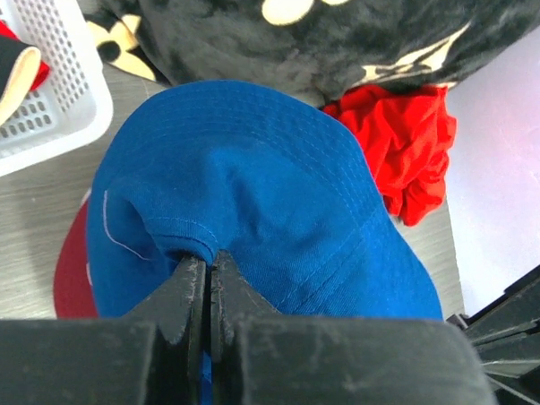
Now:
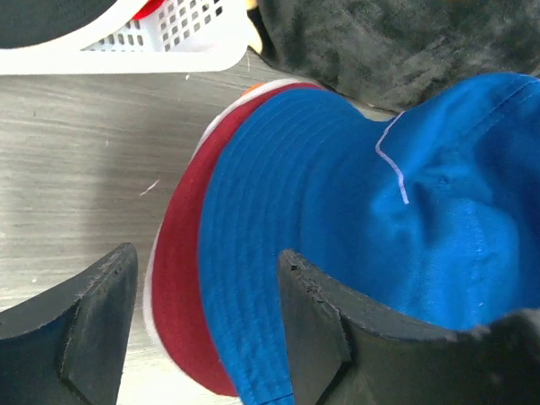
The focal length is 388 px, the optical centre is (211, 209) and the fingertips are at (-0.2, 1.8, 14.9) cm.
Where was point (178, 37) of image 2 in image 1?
[67, 102]
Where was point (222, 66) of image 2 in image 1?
[98, 135]
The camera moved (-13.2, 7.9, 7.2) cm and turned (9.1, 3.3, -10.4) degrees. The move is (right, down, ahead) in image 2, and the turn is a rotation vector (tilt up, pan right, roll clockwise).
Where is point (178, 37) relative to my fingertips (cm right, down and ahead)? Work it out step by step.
Match in image 1: (67, 102)
Lens distortion: small
Corrected for the turn = (67, 102) rotated by (-9.1, -3.3, 10.4) degrees = (63, 139)
Disparity in x = 63 - 178 = -115 px
Pixels from centre = 63 - 211 = -148 px
Depth = (focal length * move right - pixels from centre * move ahead) / disparity = (388 * (-13.2) - (-148) * 7.2) / (-115) = (-5121.6 - (-1065.6)) / (-115) = -4056 / (-115) = 35.3 cm
Right of the camera = (x - centre x) * depth / focal length = (178 - 211) * 35.3 / 388 = -3.0 cm
Down from the camera = (y - centre y) * depth / focal length = (37 - 209) * 35.3 / 388 = -15.6 cm
From the fingertips = (right, down, depth) - fingertips = (-3.0, -15.6, 35.3) - (-0.2, 1.8, 14.9) = (-2.8, -17.4, 20.4) cm
If I closed now, would that point be between the fingertips? no
